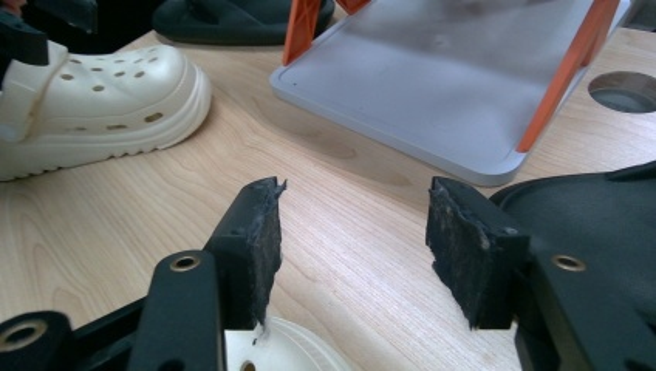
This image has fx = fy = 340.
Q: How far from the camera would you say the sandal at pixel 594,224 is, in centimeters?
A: 17.1 centimetres
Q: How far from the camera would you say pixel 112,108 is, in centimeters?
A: 28.6 centimetres
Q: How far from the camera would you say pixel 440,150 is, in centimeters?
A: 24.0 centimetres
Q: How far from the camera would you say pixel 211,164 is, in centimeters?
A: 29.3 centimetres
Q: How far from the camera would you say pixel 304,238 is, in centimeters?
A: 22.9 centimetres
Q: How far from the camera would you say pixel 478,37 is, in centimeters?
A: 31.6 centimetres
